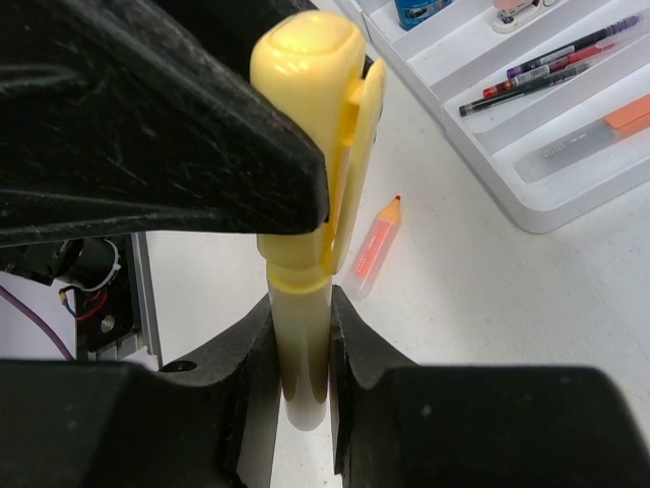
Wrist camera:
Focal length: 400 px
[request] which is deeper the tray at <529, 211> or the surface at <178, 308>
[reply] surface at <178, 308>
[request] distance the orange marker at <373, 250> and the surface at <564, 107>
Measure in inches.
[reply] 8.2
[request] What's the range from the camera to the orange-capped marker at <593, 134>, in inches?
[reply] 12.7
[request] What distance is the surface at <573, 127> from the camera at, in inches?
[reply] 13.5
[request] What's the depth of the pale barrel at <304, 336> in this frame, in inches?
[reply] 3.9
[request] which is deeper the orange marker at <373, 250> or the surface at <81, 342>
[reply] surface at <81, 342>
[request] What distance separates the surface at <39, 455> from the camera, in inches?
[reply] 1.2
[request] Along the viewing direction, how far away is the surface at <54, 333>, in inches?
[reply] 17.2
